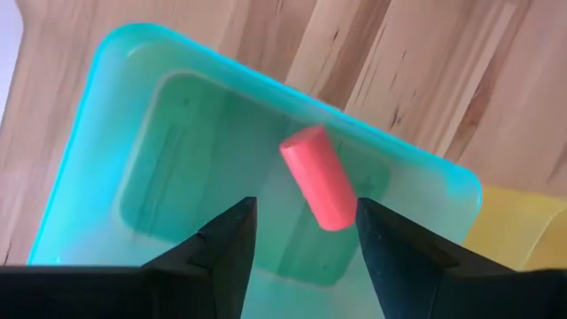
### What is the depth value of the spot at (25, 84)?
approx. 6.1 inches

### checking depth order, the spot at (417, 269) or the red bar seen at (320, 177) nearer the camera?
the spot at (417, 269)

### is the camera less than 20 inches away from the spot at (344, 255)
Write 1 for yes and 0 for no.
1

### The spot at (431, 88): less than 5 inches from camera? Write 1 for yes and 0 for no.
0

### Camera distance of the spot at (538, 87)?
approx. 8.6 inches

